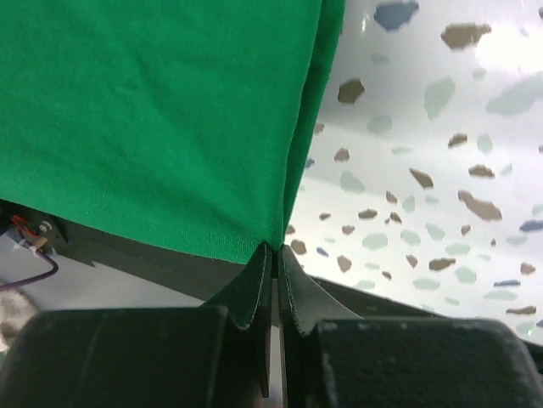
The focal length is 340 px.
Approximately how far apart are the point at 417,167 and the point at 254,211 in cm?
11.5

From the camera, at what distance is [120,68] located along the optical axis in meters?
0.15

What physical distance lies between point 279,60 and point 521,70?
11.0 centimetres

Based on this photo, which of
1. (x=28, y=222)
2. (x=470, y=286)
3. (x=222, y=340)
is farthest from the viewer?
(x=28, y=222)

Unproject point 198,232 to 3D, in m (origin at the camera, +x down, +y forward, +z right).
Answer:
(0.010, 0.146, -0.035)

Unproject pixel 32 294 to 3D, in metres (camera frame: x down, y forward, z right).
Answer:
(0.170, 0.661, -0.492)

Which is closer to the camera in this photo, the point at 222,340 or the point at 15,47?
the point at 222,340

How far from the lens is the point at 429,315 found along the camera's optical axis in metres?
0.03

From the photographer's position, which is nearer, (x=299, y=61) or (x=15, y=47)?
(x=299, y=61)

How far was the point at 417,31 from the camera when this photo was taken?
0.499 ft

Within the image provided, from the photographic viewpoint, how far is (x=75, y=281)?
0.53m

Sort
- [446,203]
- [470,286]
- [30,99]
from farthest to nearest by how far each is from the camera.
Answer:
[470,286], [446,203], [30,99]

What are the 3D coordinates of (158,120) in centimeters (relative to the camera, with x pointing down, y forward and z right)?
(-4.0, 14.8, -5.4)

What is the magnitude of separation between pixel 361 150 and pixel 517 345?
0.593 ft

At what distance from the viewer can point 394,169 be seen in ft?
0.67

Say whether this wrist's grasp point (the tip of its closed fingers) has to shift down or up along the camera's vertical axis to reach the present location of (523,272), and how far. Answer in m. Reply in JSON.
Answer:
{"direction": "down", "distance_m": 0.025}

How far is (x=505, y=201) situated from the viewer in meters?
0.19

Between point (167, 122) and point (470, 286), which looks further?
point (470, 286)

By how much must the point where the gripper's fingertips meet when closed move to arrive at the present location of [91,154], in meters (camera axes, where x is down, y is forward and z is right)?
(-0.043, 0.004, -0.085)

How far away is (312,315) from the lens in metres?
0.07

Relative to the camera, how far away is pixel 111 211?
6.06 inches

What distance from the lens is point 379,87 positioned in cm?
17.5

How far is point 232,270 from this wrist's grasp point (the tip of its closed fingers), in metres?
0.20

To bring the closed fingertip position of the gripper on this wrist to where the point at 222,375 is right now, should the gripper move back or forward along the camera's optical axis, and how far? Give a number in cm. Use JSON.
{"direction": "back", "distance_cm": 11.2}

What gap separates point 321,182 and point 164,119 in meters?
0.12

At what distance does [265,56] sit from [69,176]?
4.17 inches

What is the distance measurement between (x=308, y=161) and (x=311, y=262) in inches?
4.23
